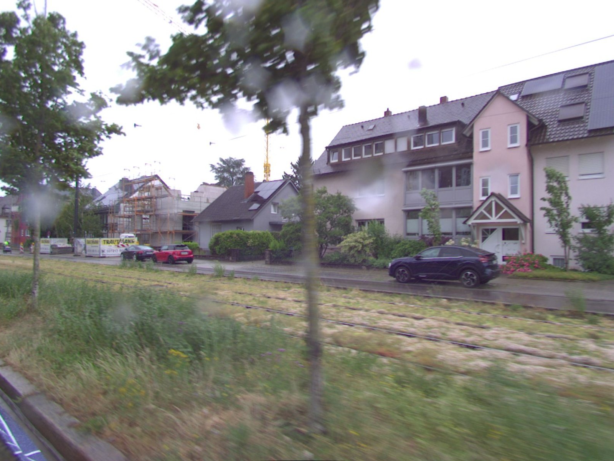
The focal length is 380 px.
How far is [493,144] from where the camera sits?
21.7m

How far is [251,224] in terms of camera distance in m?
35.8

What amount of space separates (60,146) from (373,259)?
1787 cm

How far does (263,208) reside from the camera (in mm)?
36296

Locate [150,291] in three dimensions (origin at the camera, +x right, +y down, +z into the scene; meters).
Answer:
(-5.24, 1.97, 12.79)

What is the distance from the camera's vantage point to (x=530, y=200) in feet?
68.7

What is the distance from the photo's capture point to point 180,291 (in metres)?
12.4

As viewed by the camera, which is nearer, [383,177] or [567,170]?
[567,170]

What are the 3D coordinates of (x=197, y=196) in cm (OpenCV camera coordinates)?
(-1542, -461, 5378)

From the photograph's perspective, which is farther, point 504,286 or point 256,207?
point 256,207

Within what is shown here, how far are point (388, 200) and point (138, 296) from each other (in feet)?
63.2

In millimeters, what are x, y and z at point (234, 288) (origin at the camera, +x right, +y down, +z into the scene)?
(-2549, 1962, 13389)

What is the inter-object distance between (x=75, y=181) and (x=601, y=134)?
22097 mm

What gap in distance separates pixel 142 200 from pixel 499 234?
40.0m

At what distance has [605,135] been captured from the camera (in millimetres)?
18356

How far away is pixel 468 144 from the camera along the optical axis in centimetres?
2340

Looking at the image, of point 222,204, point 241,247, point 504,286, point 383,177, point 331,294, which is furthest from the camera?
point 222,204

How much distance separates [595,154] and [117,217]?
49.1 metres

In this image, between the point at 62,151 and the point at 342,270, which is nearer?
the point at 62,151

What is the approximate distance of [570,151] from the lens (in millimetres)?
19961

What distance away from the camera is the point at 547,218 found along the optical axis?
20.6 metres

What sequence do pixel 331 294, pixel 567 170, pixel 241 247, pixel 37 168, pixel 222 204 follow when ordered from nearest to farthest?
1. pixel 37 168
2. pixel 331 294
3. pixel 567 170
4. pixel 241 247
5. pixel 222 204

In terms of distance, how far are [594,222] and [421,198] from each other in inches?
357
